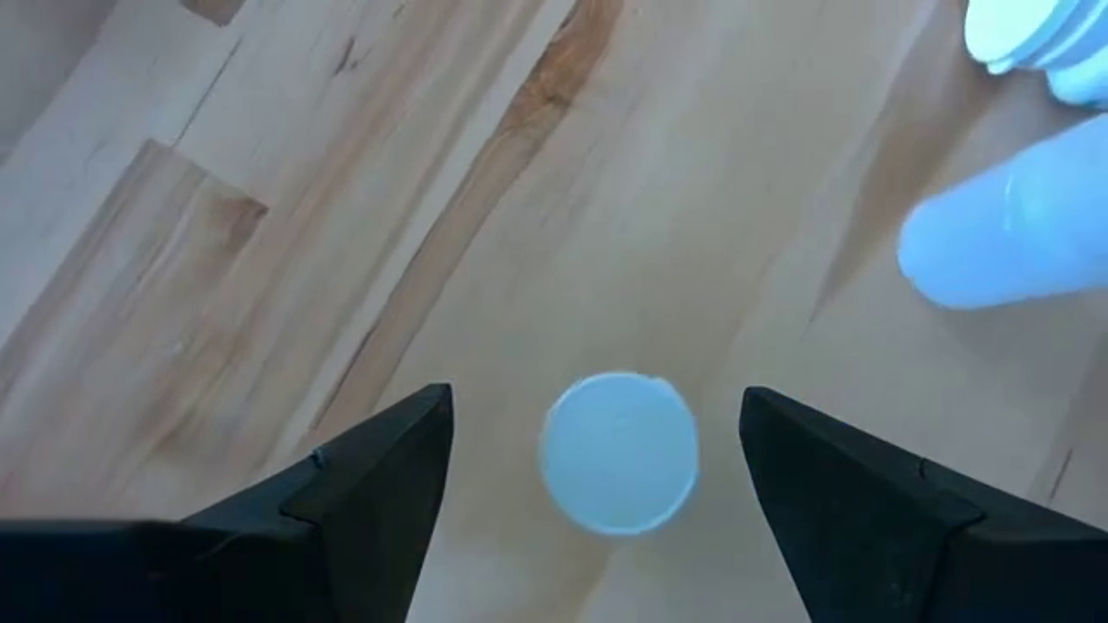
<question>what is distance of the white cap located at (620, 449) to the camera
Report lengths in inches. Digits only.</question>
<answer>4</answer>
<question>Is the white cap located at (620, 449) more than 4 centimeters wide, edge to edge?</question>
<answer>Nope</answer>
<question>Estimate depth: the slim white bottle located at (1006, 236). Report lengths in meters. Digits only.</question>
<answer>0.12</answer>
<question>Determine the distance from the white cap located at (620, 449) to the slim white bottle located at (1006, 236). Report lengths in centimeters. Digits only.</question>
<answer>10</answer>
